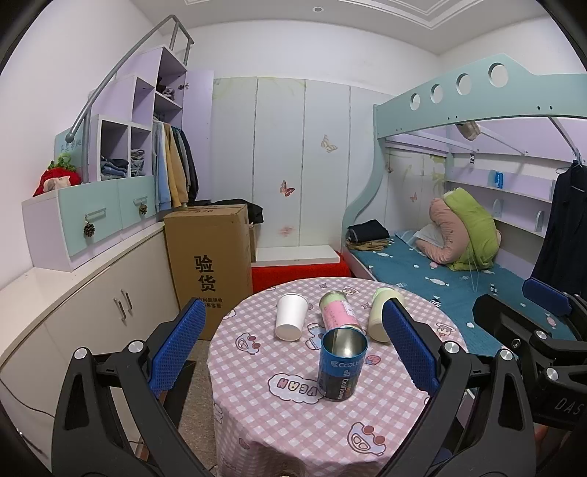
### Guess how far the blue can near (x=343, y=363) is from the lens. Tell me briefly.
Looks like 25.6 centimetres.

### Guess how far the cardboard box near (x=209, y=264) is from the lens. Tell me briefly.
Looks like 117.2 centimetres.

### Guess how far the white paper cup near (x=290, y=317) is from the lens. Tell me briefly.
Looks like 43.5 centimetres.

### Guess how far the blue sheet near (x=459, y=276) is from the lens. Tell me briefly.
Looks like 122.8 centimetres.

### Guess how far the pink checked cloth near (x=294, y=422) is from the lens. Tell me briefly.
Looks like 24.7 centimetres.

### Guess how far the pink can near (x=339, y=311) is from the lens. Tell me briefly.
Looks like 43.1 centimetres.

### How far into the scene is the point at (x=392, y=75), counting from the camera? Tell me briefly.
Somewhere near 162.3 centimetres.

